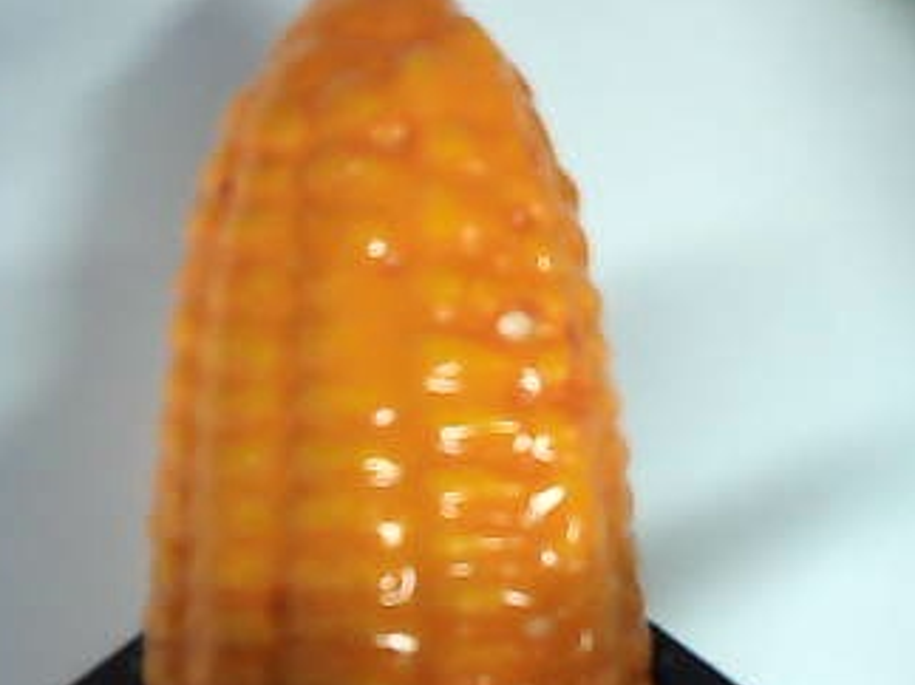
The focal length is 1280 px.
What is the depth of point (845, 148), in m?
0.187
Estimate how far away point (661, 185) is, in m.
0.183
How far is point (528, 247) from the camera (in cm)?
10.2
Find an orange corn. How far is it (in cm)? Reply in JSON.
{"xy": [398, 635], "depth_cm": 9.2}
